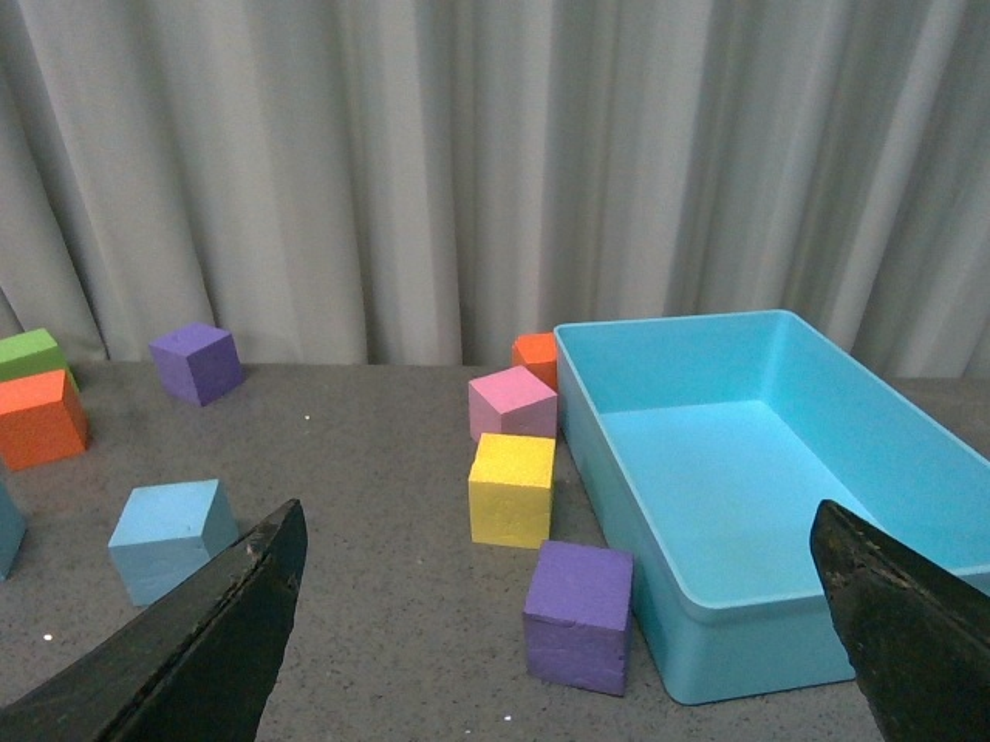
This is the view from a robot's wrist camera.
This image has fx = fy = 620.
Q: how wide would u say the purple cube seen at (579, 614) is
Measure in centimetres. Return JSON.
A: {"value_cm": 5.9}
